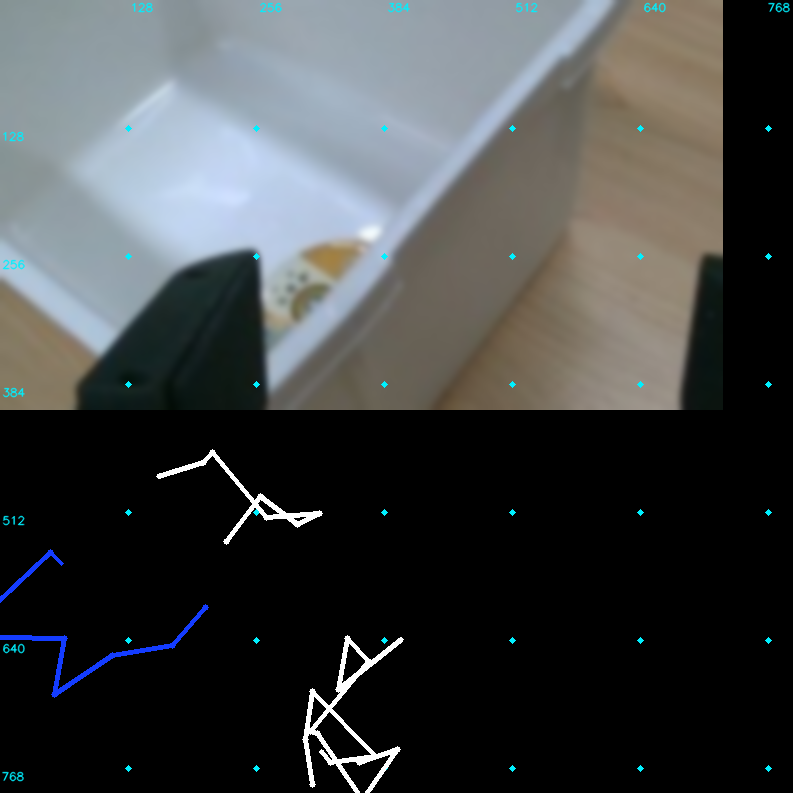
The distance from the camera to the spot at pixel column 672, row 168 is 31.8cm.
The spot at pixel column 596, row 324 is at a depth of 28.2cm.
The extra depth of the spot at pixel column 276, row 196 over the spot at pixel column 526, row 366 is 6.9cm.
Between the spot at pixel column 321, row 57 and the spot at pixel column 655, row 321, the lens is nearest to the spot at pixel column 655, row 321.
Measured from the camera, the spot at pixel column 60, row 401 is 30.7cm away.
